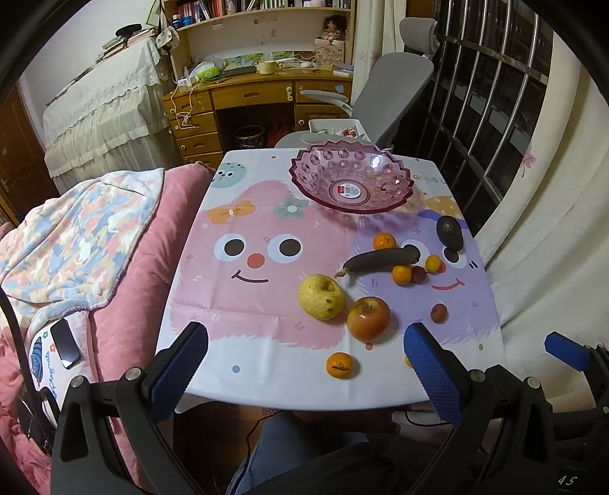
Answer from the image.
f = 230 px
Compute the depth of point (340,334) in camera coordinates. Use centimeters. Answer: roughly 35.9 centimeters
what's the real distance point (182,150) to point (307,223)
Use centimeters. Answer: roughly 140.3 centimeters
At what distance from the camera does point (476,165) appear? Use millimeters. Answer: roughly 546 millimeters
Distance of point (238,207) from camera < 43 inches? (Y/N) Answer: Y
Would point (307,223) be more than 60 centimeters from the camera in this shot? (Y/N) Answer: N
